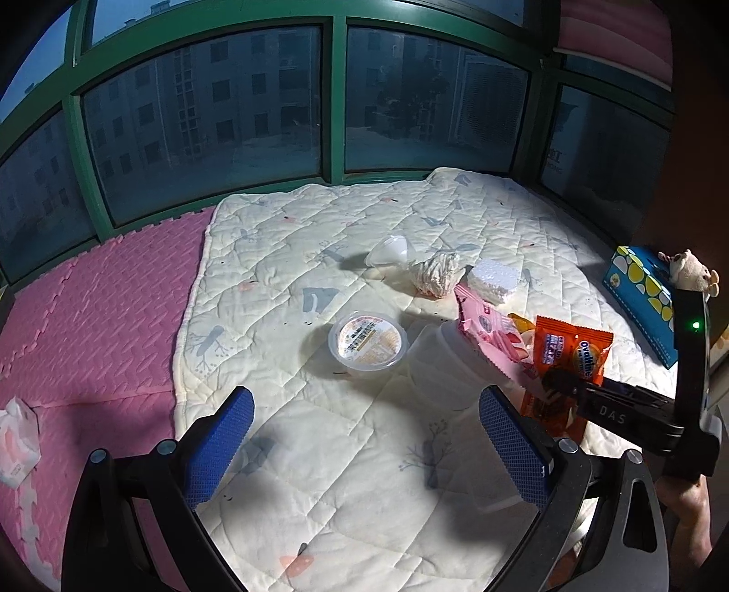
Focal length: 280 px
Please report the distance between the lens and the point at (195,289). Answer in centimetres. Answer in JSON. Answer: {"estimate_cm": 32.5}
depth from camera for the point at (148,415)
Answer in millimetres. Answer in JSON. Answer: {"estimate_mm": 207}
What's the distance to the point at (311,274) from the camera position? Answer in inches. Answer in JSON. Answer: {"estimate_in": 14.4}
